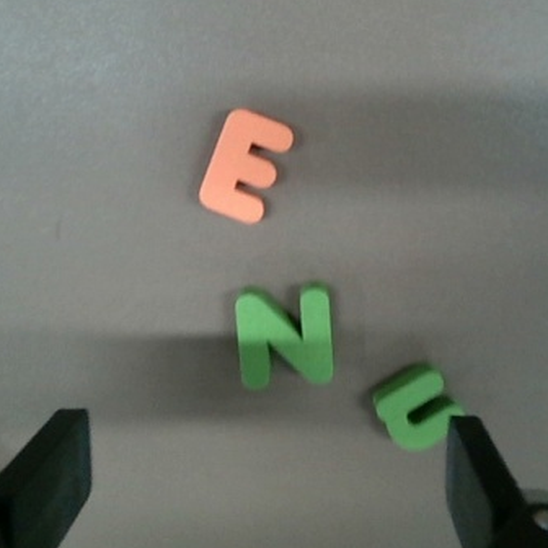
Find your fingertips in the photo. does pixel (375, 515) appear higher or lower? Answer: lower
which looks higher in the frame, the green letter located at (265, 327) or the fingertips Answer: the green letter located at (265, 327)
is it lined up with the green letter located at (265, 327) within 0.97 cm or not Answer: no
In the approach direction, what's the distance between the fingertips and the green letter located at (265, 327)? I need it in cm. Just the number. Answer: 3.8
